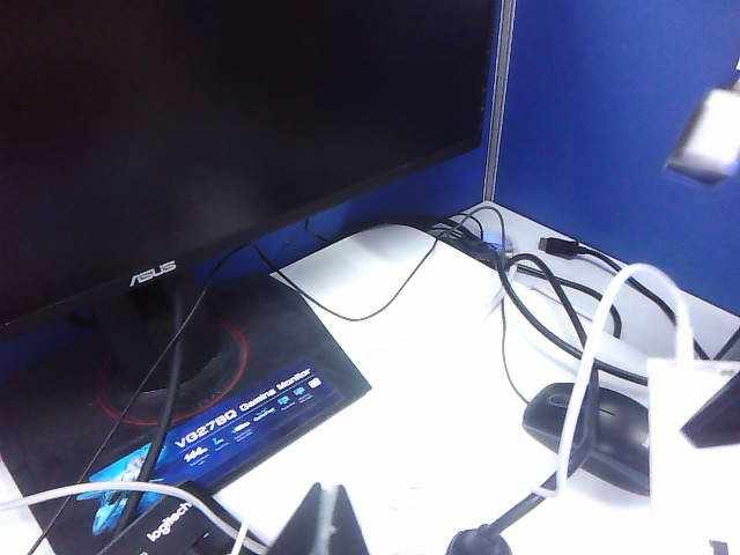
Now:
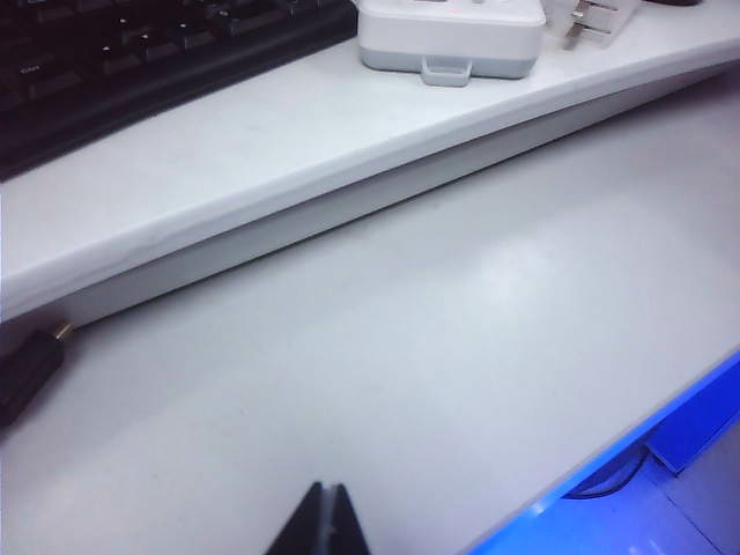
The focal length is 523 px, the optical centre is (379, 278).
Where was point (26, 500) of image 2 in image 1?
out of view
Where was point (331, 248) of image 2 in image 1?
out of view
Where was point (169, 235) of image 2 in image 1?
out of view
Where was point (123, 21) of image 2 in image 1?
out of view
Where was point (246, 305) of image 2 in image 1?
out of view
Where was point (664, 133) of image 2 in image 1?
out of view
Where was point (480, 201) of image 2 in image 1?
out of view
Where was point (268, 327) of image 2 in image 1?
out of view
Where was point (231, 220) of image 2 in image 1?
out of view
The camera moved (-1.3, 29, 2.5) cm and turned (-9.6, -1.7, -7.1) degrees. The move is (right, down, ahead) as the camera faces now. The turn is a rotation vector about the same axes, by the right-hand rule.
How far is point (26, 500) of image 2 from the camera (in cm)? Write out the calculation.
Same point in image 1: out of view, so can't triangulate
Depth ≈ 16.8 cm
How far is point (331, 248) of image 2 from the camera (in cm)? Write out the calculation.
Same point in image 1: out of view, so can't triangulate
Depth ≈ 25.1 cm
